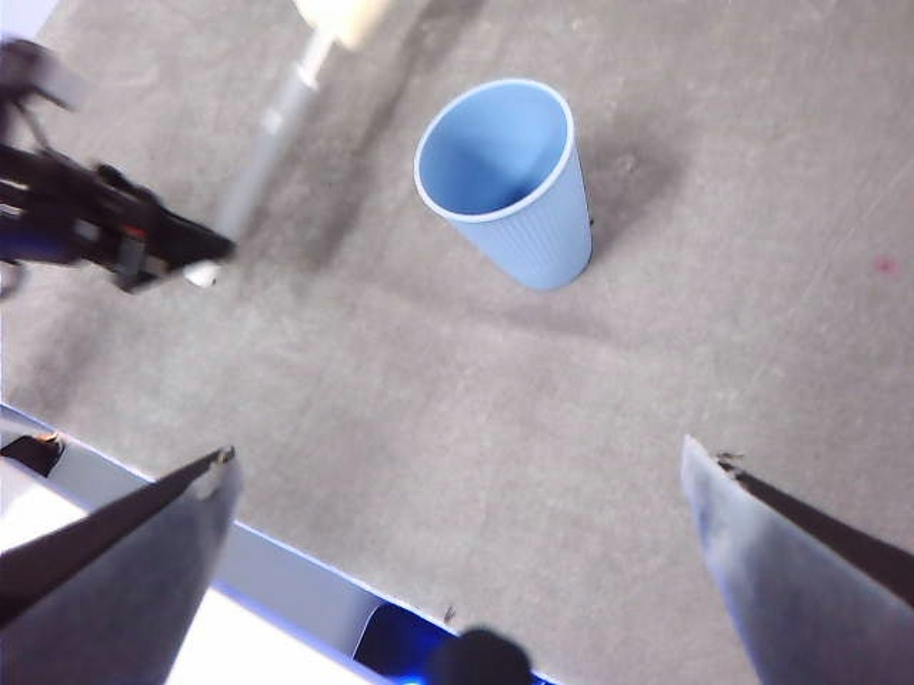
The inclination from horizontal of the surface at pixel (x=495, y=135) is 87°.
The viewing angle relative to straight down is 31°.
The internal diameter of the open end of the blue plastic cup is 0.075m.
